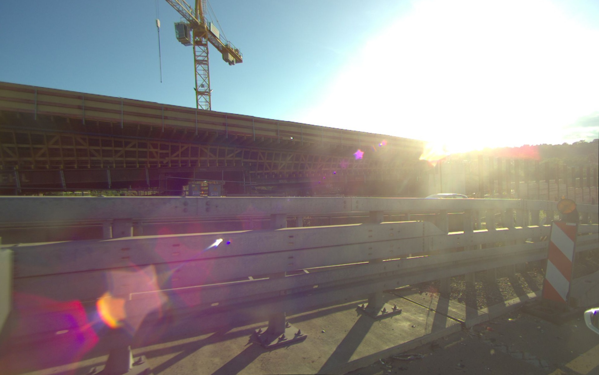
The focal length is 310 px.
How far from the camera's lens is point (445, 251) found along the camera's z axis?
14.4 feet

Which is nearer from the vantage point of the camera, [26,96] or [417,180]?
[26,96]

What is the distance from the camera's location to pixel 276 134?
68.5ft

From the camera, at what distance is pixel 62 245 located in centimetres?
610

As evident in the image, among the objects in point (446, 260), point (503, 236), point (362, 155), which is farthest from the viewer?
point (362, 155)

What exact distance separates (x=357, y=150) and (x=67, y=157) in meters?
19.6

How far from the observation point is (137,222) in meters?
2.35

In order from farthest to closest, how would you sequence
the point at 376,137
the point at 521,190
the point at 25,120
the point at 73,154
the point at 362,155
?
the point at 521,190
the point at 362,155
the point at 376,137
the point at 73,154
the point at 25,120

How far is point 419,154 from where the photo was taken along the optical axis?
2867 cm

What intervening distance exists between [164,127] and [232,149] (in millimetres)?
5808

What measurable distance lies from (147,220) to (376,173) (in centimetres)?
2806

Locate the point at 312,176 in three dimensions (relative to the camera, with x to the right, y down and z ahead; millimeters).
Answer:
(918, -1059, 25622)

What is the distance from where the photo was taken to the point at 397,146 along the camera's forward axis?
2715 centimetres

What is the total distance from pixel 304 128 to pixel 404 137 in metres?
10.6

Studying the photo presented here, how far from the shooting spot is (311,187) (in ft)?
93.2

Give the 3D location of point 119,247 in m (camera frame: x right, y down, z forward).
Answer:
(-3.91, 1.18, 6.57)

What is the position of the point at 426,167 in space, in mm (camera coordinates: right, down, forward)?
(12370, -2132, 30470)

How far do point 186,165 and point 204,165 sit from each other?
116cm

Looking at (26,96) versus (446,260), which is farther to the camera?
(26,96)

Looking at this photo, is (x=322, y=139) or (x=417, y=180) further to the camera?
(x=417, y=180)

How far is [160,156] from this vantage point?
63.6 feet

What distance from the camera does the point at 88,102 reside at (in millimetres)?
15325

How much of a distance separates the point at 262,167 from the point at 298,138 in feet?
11.4
